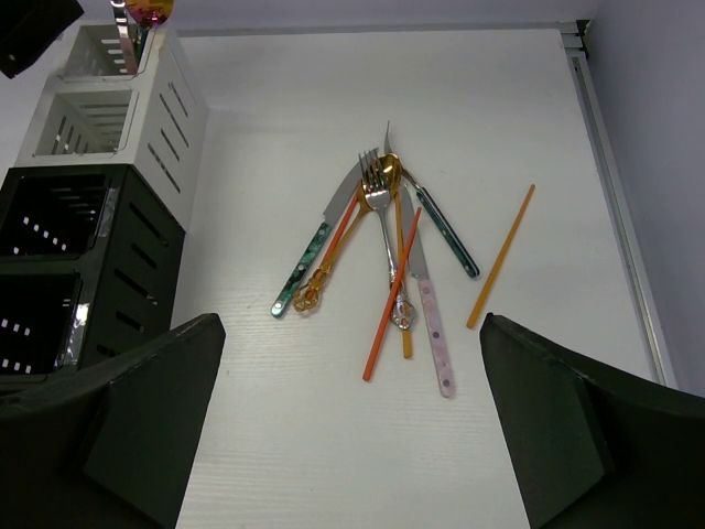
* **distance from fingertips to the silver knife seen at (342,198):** 35.2cm
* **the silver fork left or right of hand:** right
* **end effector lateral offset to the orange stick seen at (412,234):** right by 6.6cm
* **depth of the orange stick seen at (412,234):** 46.2cm
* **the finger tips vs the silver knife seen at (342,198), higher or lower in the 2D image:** lower
